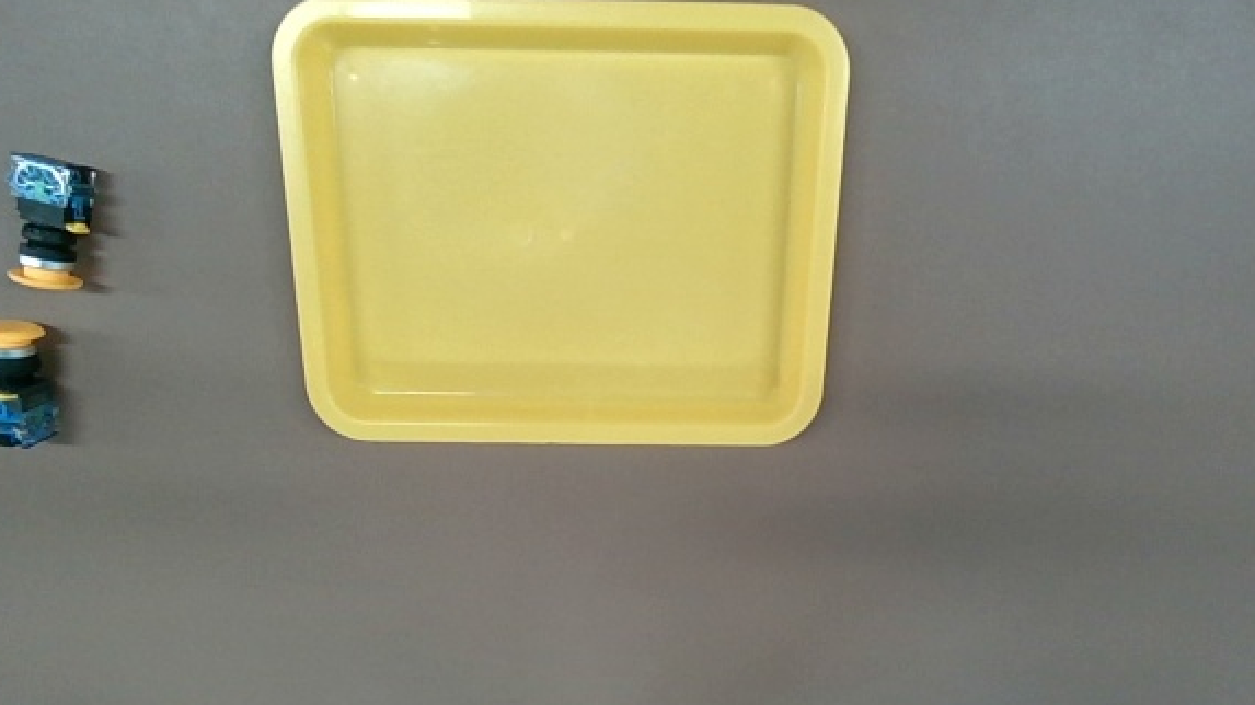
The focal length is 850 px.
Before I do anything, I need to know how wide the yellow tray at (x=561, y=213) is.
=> 33.6 cm
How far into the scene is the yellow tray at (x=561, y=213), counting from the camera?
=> 54.0 cm
